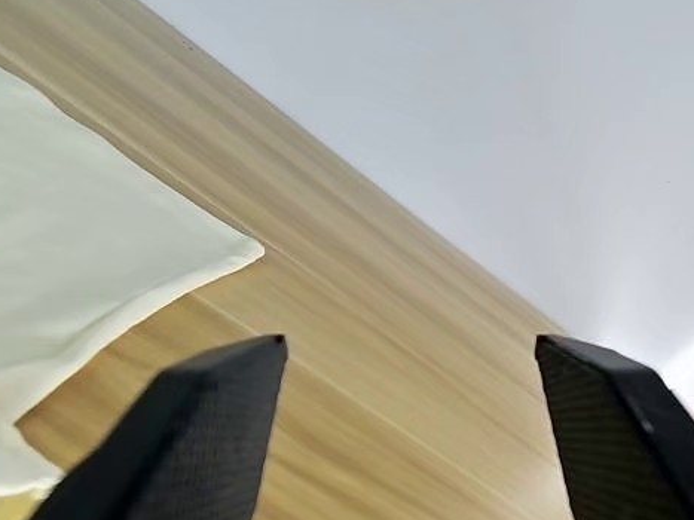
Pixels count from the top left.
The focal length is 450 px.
What's the spatial distance between the surface at (451, 24) and the surface at (254, 450), in inches? Round it. 24 inches
What's the spatial distance between the surface at (471, 375) and the surface at (500, 150), in inches? Round it. 14 inches
What's the spatial distance between the surface at (294, 20) and the surface at (575, 511), in inches? Round it. 25 inches
The surface at (254, 450) or the surface at (294, 20): which one is nearer the camera? The surface at (254, 450)
How much distance separates the camera from the surface at (500, 150), in inches? Round it. 25 inches
